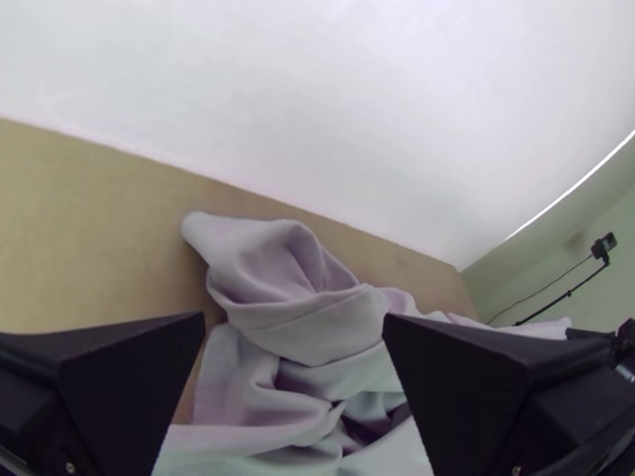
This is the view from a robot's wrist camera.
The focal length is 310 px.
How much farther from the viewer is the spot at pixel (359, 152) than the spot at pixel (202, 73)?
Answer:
~13.7 centimetres.
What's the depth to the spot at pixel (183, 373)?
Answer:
~8.3 centimetres.
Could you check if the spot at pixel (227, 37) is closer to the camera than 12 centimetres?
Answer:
Nope.
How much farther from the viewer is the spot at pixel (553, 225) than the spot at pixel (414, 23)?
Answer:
~77.3 centimetres.
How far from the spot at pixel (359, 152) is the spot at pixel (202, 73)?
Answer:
~20.1 centimetres.
